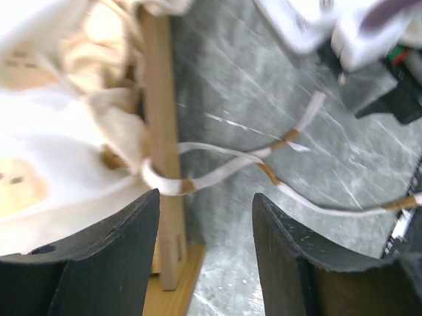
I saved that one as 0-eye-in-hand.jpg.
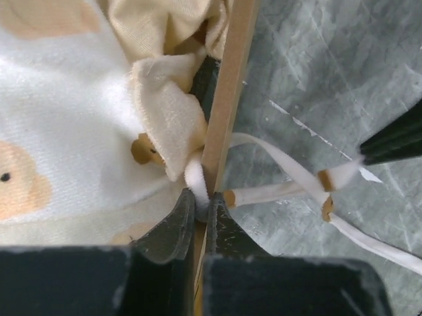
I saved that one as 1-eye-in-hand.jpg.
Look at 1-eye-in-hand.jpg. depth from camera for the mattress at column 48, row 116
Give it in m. approx. 0.113 m
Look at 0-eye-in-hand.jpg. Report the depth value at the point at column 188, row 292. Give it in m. approx. 0.203 m
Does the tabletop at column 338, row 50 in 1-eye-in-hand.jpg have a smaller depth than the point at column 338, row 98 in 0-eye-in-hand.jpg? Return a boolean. true
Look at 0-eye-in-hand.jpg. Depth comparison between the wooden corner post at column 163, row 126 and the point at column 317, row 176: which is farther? the point at column 317, row 176
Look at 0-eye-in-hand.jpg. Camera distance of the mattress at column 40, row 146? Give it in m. approx. 0.167 m
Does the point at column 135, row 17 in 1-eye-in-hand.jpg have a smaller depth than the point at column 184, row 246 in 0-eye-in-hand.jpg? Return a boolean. true
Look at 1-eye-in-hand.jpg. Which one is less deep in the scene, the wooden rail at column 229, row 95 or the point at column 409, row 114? the point at column 409, row 114
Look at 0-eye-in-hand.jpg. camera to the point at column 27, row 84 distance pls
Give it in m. approx. 0.165 m
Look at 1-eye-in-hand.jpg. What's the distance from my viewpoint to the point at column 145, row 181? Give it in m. approx. 0.150 m
